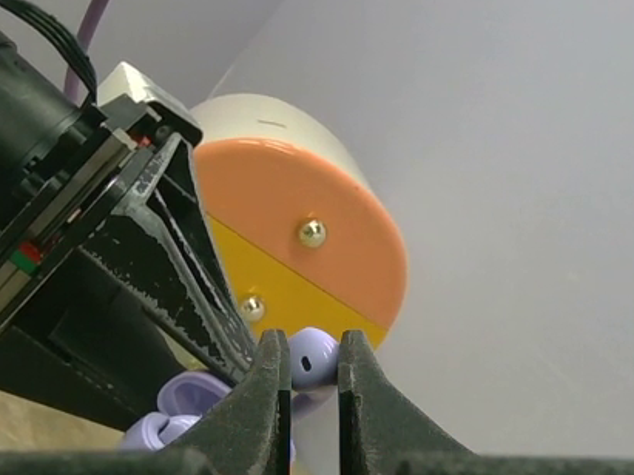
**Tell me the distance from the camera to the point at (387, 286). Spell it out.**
Forty-seven centimetres

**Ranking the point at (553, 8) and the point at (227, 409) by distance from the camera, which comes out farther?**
The point at (553, 8)

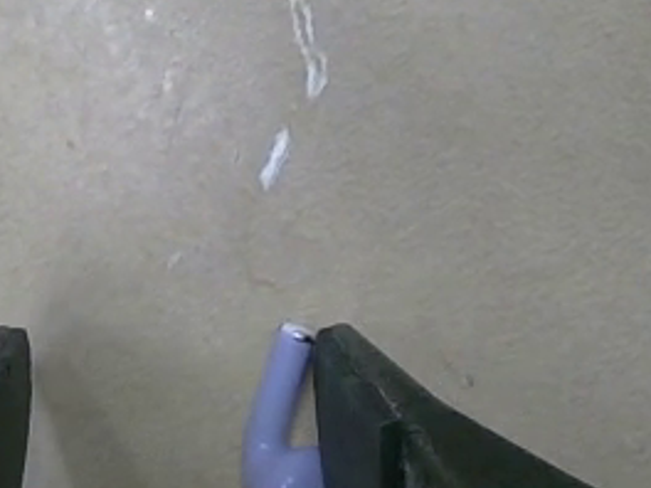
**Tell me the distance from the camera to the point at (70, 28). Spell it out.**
Sixteen centimetres

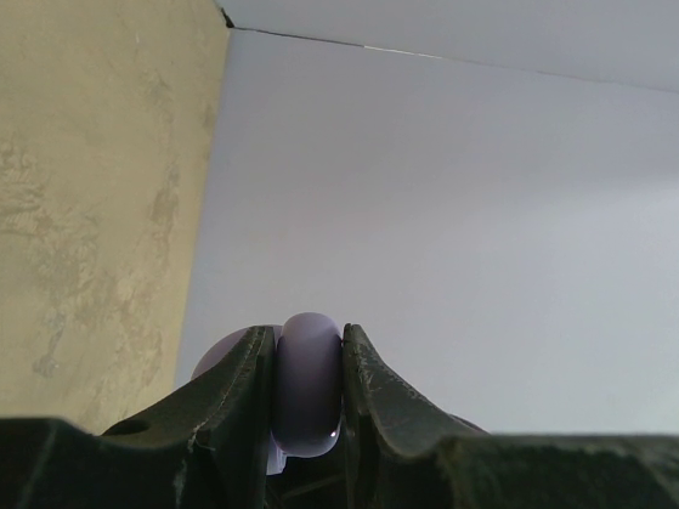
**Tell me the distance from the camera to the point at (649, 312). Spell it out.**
Eighty-two centimetres

